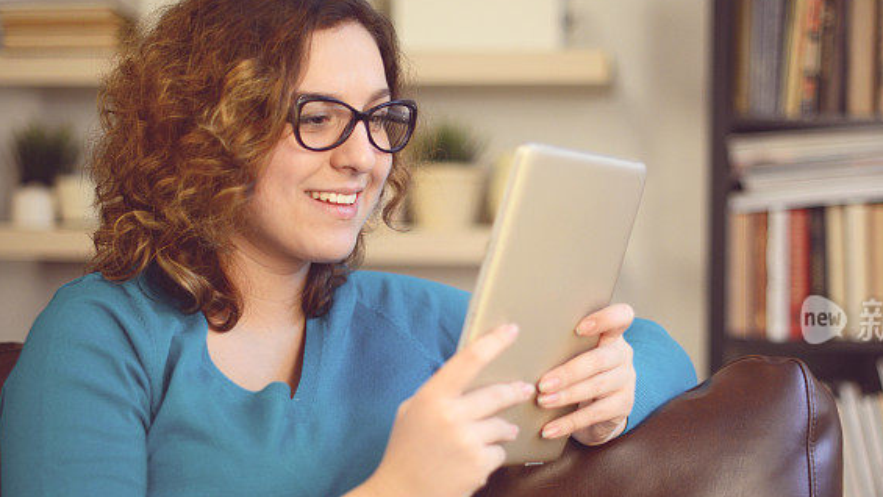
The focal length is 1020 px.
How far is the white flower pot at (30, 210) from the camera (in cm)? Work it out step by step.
Endpoints: (10, 207), (56, 207)
Real size ~ 11.0 cm
Apparent size = 56 - 10 = 46 px
Distance from the camera = focal length * real size / apparent size = 1020 * 11.0 / 46 = 243.9 cm
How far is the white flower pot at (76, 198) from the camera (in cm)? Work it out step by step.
Endpoints: (75, 174), (75, 228)
Real size ~ 12.8 cm
Apparent size = 228 - 174 = 54 px
Distance from the camera = focal length * real size / apparent size = 1020 * 12.8 / 54 = 241.8 cm
